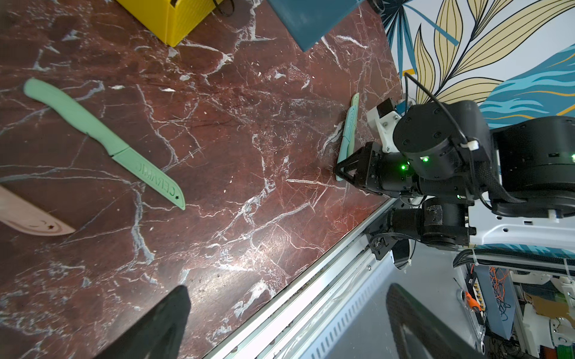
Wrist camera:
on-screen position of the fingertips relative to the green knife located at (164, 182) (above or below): below
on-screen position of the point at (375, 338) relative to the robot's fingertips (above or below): below
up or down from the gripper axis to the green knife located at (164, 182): down
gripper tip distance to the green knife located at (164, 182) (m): 0.202
